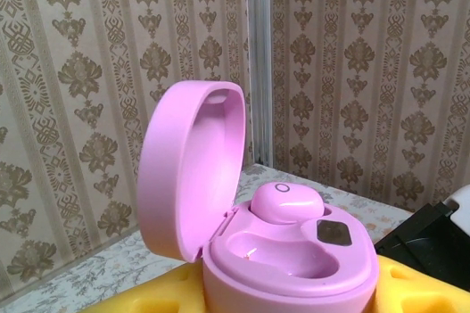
The horizontal direction the lid must move in the image to reach the pink charging case near (298, 306) is right.
toward the seated earbud, the camera-relative depth direction for the lid: farther
Pushing the pink charging case near (298, 306) to the seated earbud moves it, in depth from the camera, farther
